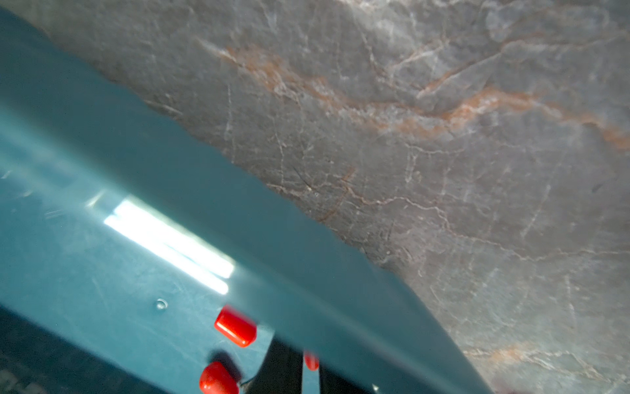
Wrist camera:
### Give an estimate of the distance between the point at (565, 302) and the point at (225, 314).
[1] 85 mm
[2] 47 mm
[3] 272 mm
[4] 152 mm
[4] 152 mm

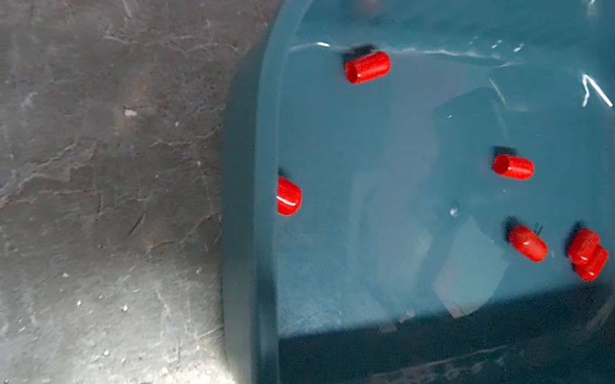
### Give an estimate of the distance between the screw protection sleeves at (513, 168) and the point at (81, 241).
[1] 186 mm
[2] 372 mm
[1] 186 mm

